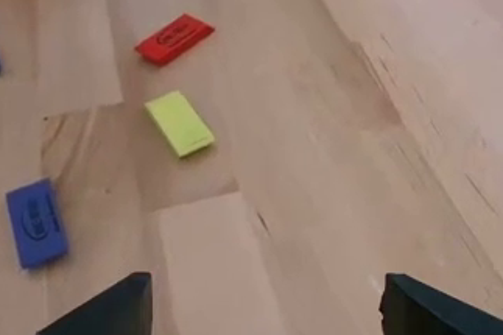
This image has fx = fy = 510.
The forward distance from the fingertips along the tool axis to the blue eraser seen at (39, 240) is 0.105 meters.
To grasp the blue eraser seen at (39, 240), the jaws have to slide left.
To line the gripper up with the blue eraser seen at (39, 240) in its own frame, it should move 0.092 meters left and 0.037 meters down.
